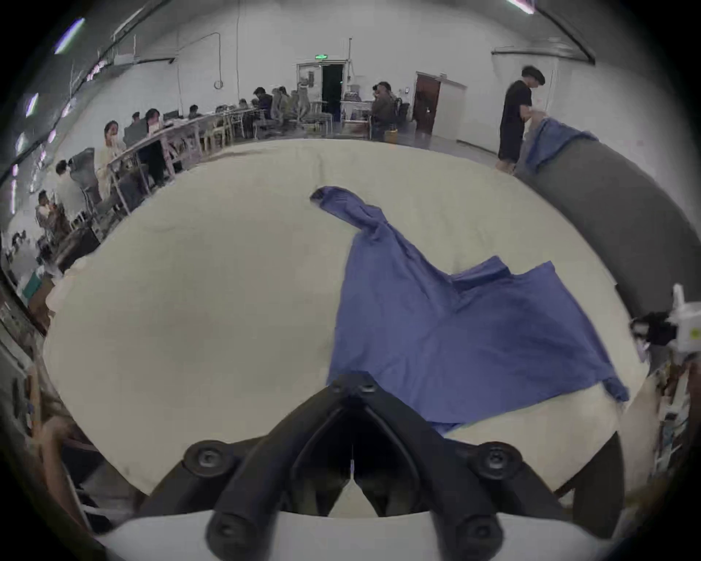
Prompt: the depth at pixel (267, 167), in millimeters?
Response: roughly 623 mm

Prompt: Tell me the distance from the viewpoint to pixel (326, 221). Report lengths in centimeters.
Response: roughly 39.9 cm

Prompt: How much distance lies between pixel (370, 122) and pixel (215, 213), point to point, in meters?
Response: roughly 3.557 m

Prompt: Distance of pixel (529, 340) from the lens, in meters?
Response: roughly 0.228 m

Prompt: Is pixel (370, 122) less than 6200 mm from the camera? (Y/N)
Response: Y

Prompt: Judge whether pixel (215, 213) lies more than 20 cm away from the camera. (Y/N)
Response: Y

